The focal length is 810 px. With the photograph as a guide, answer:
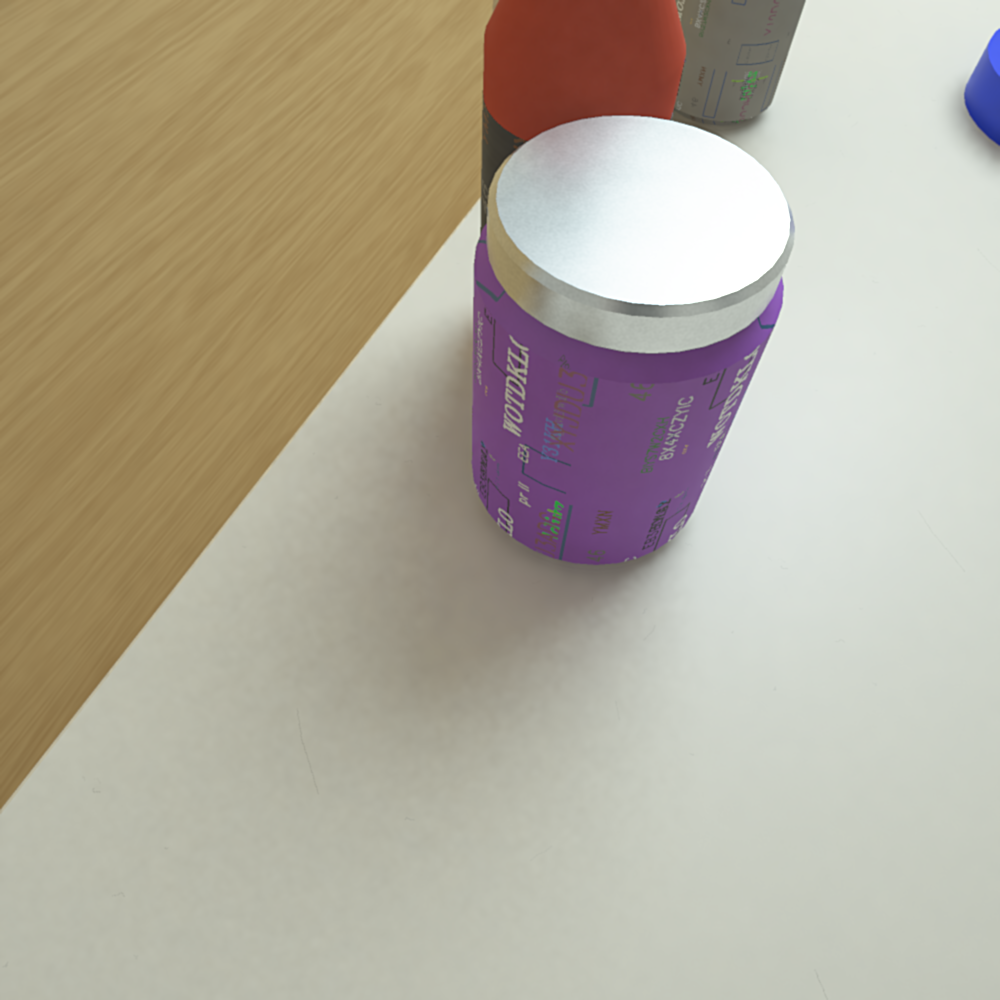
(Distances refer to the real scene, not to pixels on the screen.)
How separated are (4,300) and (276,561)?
1.174 ft

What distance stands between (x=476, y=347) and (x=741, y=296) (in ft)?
0.244

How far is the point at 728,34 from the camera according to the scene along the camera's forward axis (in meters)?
0.368

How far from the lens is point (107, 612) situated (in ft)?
2.360

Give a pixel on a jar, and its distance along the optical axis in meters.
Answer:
(617, 329), 0.181 meters

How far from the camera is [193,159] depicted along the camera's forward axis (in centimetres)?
60.3

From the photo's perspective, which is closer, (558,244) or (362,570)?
(558,244)

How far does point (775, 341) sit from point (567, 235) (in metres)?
0.172

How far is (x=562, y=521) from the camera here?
0.245m

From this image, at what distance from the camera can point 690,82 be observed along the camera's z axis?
1.288 feet

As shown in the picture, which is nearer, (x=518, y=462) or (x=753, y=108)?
(x=518, y=462)

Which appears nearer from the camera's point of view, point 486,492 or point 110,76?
point 486,492

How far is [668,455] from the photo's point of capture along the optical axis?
0.712ft

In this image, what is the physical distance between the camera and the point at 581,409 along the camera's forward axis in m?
0.201

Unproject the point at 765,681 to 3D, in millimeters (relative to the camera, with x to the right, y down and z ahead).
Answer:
(82, 56, 251)

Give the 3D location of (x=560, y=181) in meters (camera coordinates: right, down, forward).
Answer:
(0.015, -0.077, 0.198)

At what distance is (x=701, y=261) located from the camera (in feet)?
0.603

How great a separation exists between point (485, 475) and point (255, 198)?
534 mm
